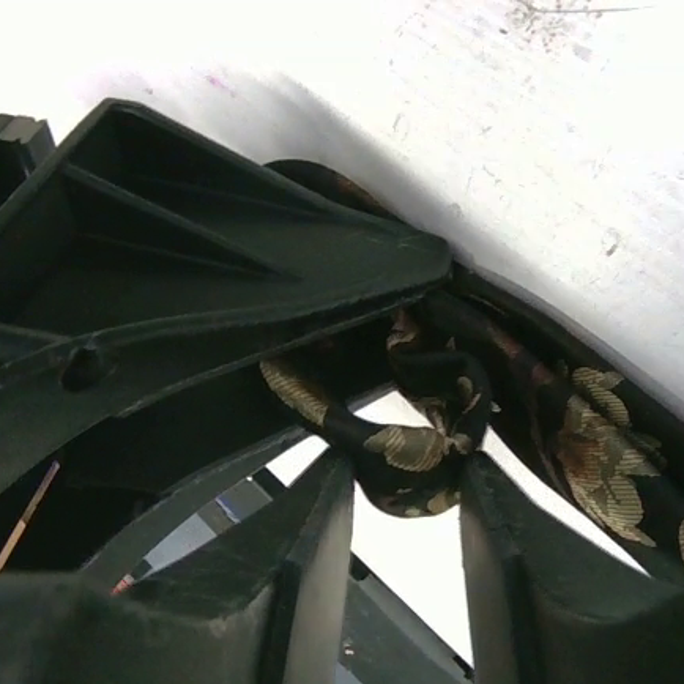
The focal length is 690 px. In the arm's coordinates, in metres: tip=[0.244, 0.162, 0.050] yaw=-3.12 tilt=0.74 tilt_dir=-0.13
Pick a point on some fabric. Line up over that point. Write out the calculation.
Fabric: pixel (495, 371)
Spot straight below the gripper: (445, 426)
Gap right in the image ≈ 0.001 m
Gap up in the image ≈ 0.008 m
Image right, in the arm's axes = (cos(yaw), sin(yaw)) = (cos(-3.12), sin(-3.12)) = (-1.000, -0.022)
Image up, in the arm's axes = (-sin(yaw), cos(yaw)) = (0.022, -1.000)
Move = gap right × image right + gap up × image up = 0.001 × (-1.000, -0.022) + 0.008 × (0.022, -1.000) = (-0.001, -0.008) m
New position = tip + move = (0.244, 0.162) + (-0.001, -0.008) = (0.243, 0.154) m
Distance to move = √((-0.001)² + (-0.008)²) = 0.008 m
Lined up already (within 0.02 m)? 0.008 < 0.02, so yes
